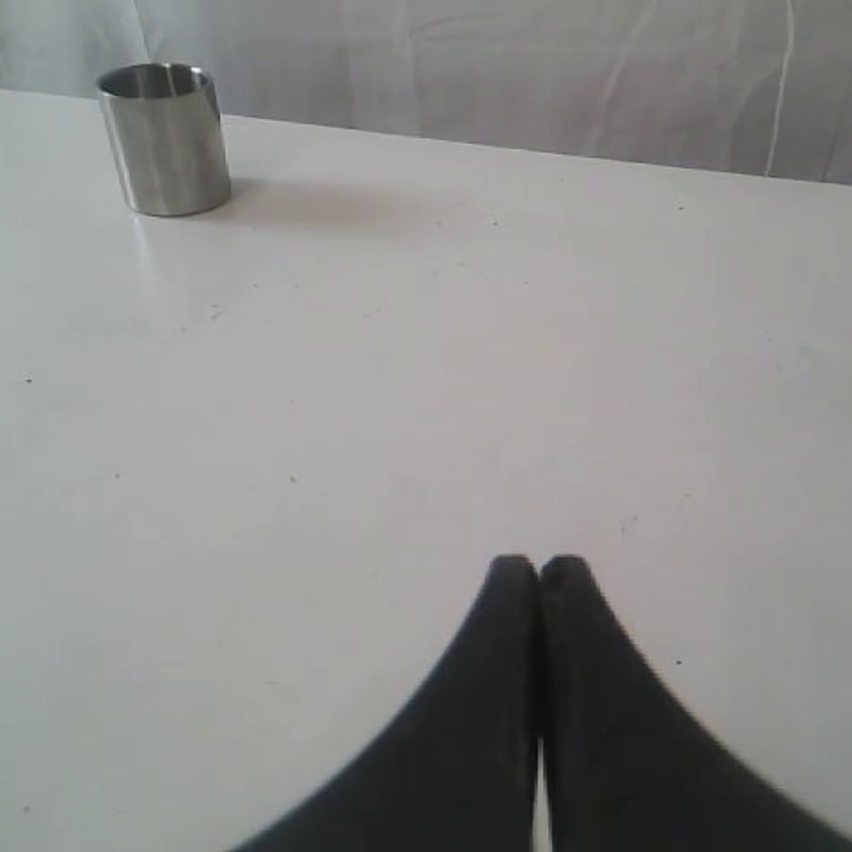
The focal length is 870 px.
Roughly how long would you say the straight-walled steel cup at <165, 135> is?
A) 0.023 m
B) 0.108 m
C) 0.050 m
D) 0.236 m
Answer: B
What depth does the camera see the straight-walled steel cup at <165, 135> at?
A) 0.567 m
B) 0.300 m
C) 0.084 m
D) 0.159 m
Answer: A
